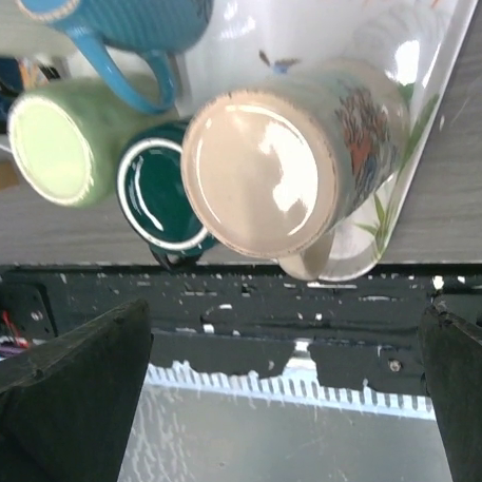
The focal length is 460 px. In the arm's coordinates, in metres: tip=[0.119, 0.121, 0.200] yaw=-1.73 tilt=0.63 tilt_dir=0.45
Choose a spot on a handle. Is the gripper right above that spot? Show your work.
Handle: pixel (85, 39)
Where the gripper would land: (393, 192)
Offset right in the image ≈ -0.162 m
Offset up in the image ≈ 0.094 m
Image right, in the arm's axes = (cos(yaw), sin(yaw)) = (cos(-1.73), sin(-1.73)) = (-0.159, -0.987)
Image up, in the arm's axes = (-sin(yaw), cos(yaw)) = (0.987, -0.159)
Move = offset right × image right + offset up × image up = -0.162 × (-0.159, -0.987) + 0.094 × (0.987, -0.159) = (0.119, 0.145) m
New position = tip + move = (0.119, 0.121) + (0.119, 0.145) = (0.238, 0.266) m
Distance to move = √(0.119² + 0.145²) = 0.188 m
Lined up (within 0.02 m)? 0.188 ≥ 0.02, so no
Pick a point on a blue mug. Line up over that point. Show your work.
Blue mug: pixel (154, 29)
Where the gripper would land: (393, 192)
Offset right in the image ≈ -0.143 m
Offset up in the image ≈ 0.102 m
Image right, in the arm's axes = (cos(yaw), sin(yaw)) = (cos(-1.73), sin(-1.73)) = (-0.159, -0.987)
Image up, in the arm's axes = (-sin(yaw), cos(yaw)) = (0.987, -0.159)
Move = offset right × image right + offset up × image up = -0.143 × (-0.159, -0.987) + 0.102 × (0.987, -0.159) = (0.123, 0.125) m
New position = tip + move = (0.119, 0.121) + (0.123, 0.125) = (0.242, 0.246) m
Distance to move = √(0.123² + 0.125²) = 0.175 m
Lined up to begin with (within 0.02 m)? 0.175 ≥ 0.02, so no
